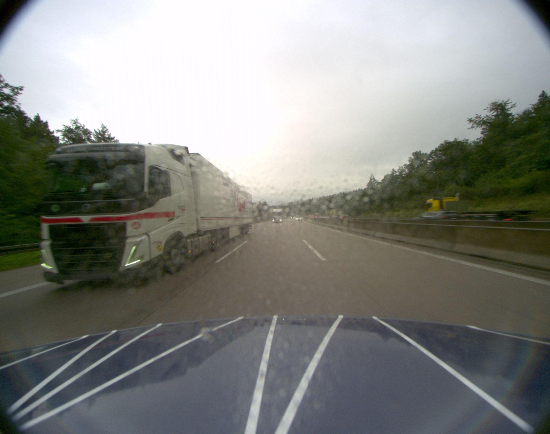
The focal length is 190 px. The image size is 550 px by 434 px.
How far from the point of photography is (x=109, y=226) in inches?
169

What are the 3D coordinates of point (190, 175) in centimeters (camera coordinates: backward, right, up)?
(-667, -295, 151)

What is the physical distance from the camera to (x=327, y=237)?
15059 millimetres

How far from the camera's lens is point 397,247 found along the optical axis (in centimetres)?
987

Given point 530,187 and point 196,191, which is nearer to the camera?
point 196,191

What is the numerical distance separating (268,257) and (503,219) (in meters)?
21.0

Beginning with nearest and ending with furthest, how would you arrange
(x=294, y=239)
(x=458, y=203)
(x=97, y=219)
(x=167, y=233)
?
(x=97, y=219) → (x=167, y=233) → (x=294, y=239) → (x=458, y=203)

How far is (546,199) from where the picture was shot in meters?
23.1

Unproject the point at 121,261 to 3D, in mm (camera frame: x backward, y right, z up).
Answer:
(-4279, -3419, -939)

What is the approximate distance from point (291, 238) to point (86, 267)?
1167 centimetres

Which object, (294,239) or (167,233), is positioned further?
(294,239)

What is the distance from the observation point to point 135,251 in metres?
4.25

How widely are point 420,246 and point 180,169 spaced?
10585 millimetres

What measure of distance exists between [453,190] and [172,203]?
48.4m

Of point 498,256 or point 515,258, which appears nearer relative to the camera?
point 515,258

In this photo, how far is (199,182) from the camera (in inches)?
284

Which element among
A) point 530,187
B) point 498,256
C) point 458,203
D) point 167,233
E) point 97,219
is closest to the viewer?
point 97,219

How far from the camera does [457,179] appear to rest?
191 ft

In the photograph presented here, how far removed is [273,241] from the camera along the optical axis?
43.8 feet

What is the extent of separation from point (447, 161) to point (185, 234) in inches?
3483

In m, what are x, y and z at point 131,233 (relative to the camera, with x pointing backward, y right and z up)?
(-4.30, -3.22, -0.32)

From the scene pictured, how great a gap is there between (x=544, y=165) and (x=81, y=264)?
62.6 meters

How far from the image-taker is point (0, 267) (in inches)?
275
